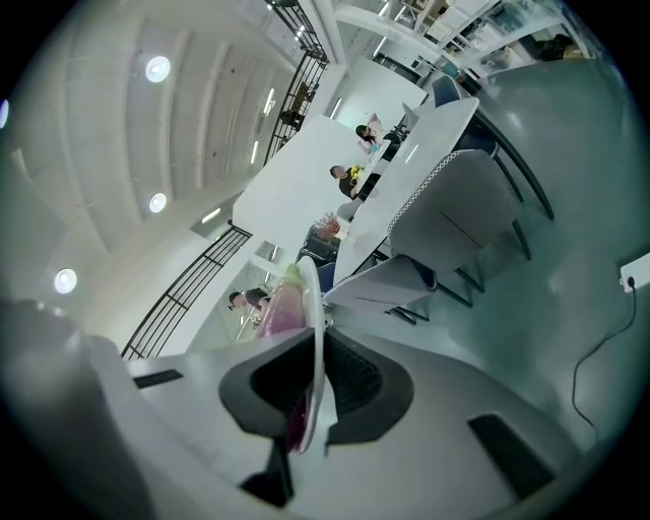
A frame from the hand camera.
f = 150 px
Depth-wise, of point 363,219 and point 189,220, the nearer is point 363,219.
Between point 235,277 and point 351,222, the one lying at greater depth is point 235,277.
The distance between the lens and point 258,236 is five hundred fifteen centimetres.
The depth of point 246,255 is four hundred sixty-four centimetres.
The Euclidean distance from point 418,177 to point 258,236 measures five hundred thirty-eight centimetres.
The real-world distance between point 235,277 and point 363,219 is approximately four hundred thirty-two centimetres.
